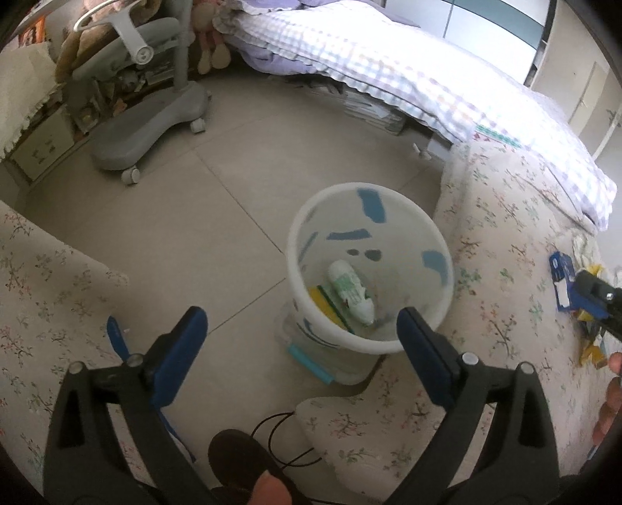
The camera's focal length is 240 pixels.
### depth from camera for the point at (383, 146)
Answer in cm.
80.3 cm

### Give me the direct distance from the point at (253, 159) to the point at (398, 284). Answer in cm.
59.0 cm

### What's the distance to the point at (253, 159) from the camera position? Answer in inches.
28.3 in

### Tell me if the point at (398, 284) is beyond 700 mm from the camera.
no

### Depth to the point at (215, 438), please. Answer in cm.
31.5 cm

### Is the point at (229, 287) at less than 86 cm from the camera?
yes

